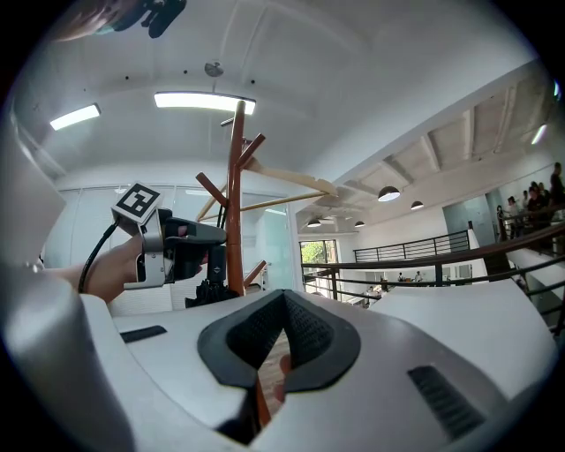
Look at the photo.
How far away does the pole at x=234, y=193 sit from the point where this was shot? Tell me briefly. Looks like 28.0 cm.
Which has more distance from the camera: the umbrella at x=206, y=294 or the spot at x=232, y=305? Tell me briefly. The farther one is the umbrella at x=206, y=294.
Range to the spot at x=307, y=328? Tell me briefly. Somewhere near 7.5 cm.
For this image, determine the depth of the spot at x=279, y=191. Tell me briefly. Roughly 263.7 cm.
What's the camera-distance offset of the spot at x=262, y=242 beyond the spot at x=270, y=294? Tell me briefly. About 249.5 cm further away.
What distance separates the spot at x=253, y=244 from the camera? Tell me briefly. Its depth is about 248.9 cm.
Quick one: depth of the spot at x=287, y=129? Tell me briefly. About 226.6 cm.
